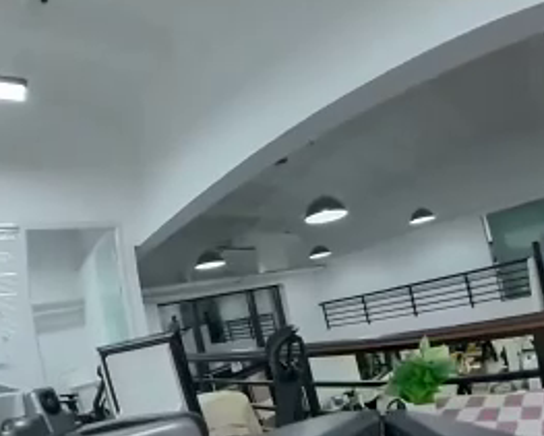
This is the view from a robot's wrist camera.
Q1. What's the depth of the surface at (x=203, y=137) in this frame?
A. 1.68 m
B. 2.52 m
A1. B. 2.52 m

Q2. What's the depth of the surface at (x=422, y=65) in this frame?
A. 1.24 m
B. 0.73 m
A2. A. 1.24 m

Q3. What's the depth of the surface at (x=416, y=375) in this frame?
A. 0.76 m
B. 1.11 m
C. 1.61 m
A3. A. 0.76 m

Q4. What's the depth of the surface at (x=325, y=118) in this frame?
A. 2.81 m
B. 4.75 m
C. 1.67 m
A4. C. 1.67 m

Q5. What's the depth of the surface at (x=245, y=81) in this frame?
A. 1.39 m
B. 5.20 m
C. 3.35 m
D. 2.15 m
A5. D. 2.15 m

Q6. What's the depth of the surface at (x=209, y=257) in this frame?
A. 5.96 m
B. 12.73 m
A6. A. 5.96 m

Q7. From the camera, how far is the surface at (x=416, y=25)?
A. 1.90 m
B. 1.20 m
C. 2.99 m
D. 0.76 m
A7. B. 1.20 m

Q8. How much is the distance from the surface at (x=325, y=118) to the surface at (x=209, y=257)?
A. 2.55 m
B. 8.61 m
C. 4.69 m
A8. C. 4.69 m

